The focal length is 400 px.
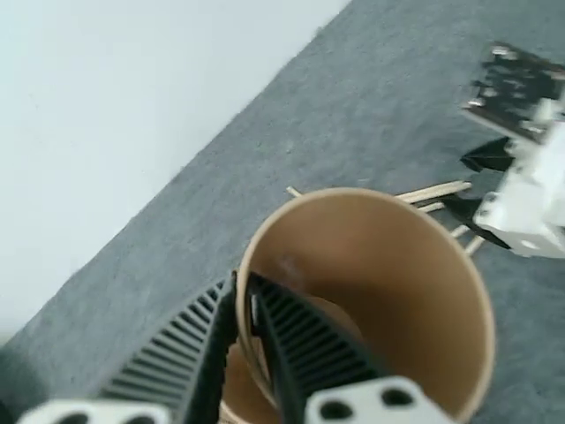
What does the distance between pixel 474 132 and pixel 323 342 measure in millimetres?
410

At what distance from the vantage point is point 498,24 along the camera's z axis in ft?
1.580

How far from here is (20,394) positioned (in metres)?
0.480

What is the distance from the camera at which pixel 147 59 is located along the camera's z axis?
49.5 cm

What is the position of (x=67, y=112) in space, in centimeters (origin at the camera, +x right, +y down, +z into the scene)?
(-25.2, -11.7, 47.4)

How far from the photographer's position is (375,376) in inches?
3.27

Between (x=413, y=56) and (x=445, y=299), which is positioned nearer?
(x=445, y=299)

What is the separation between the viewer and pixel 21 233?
1.698 ft

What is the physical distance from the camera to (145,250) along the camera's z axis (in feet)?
1.717

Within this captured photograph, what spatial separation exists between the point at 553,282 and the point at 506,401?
0.103 metres

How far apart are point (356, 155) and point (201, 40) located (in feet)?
0.824

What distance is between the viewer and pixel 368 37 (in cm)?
58.0

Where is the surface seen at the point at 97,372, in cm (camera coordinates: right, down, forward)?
(-20.6, 18.1, 45.0)

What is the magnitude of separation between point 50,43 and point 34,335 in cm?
35.9

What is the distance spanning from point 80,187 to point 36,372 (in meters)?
0.234

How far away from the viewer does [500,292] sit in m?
0.335

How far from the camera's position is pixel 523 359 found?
0.306 m

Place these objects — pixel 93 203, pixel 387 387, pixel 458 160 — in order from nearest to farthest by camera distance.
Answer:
pixel 387 387
pixel 458 160
pixel 93 203

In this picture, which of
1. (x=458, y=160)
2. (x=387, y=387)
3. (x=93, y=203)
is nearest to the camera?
(x=387, y=387)

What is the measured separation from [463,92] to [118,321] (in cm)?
48.6

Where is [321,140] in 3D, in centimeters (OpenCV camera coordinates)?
(5.3, -9.1, 51.7)

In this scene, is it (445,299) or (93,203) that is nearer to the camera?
(445,299)

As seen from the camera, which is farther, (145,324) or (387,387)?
(145,324)
